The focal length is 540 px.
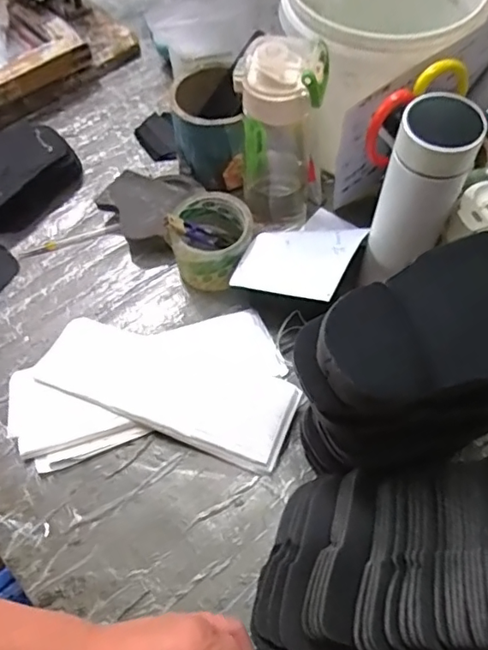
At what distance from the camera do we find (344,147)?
559 mm

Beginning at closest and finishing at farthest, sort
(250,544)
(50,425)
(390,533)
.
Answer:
1. (390,533)
2. (250,544)
3. (50,425)

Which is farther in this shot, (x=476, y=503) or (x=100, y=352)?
(x=100, y=352)

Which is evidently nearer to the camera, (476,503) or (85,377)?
(476,503)

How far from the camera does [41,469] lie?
0.520 metres

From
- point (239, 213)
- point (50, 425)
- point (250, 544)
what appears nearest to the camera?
point (250, 544)

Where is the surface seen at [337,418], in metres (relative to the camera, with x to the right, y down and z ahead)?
(0.069, 0.069, 0.392)

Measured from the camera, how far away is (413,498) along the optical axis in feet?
1.407

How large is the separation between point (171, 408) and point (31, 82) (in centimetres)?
51.3

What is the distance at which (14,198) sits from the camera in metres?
0.649

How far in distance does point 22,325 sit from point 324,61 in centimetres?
41.2

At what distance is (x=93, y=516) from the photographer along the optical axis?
0.499 meters

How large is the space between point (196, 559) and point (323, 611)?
13.2 centimetres

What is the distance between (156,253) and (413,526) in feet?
1.355

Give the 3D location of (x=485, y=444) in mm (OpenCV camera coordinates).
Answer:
(237, 117, 518)

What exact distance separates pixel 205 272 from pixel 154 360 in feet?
0.368

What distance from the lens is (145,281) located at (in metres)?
0.634

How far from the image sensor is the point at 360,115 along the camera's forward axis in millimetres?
512

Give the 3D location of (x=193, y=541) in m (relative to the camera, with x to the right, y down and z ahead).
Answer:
(-0.046, 0.199, 0.484)

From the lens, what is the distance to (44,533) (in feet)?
1.613

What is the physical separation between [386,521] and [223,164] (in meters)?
0.452

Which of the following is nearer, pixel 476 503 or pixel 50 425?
pixel 476 503

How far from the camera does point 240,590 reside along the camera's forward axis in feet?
1.514
